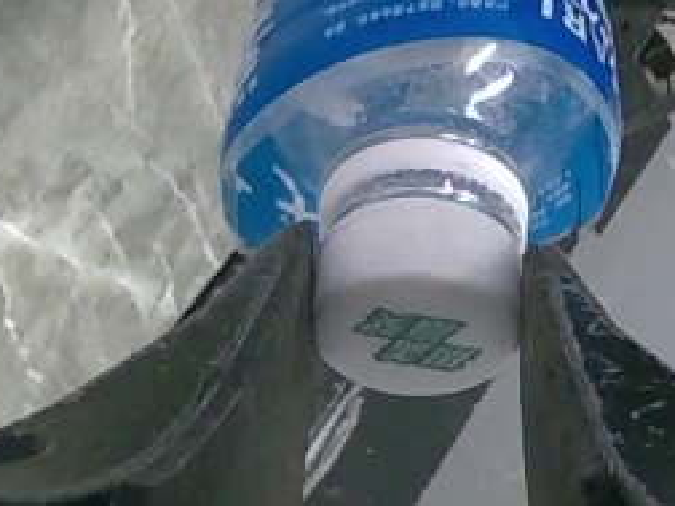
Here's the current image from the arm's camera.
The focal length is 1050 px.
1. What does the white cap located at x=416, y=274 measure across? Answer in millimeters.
26
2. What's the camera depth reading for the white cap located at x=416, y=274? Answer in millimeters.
132
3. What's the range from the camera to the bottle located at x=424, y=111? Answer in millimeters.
152
